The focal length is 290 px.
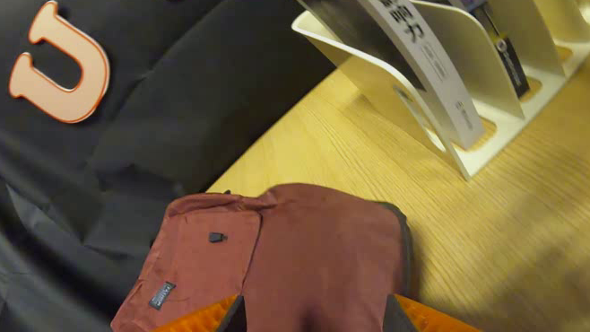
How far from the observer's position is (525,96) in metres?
0.224

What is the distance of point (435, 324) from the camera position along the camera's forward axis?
0.311 ft

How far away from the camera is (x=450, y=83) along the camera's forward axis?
19.3cm

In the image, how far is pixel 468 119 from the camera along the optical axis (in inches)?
8.52

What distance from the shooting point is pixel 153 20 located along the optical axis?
1.464 ft

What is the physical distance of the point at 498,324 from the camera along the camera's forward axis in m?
0.127

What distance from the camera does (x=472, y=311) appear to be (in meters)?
0.147

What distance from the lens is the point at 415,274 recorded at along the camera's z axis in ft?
0.654
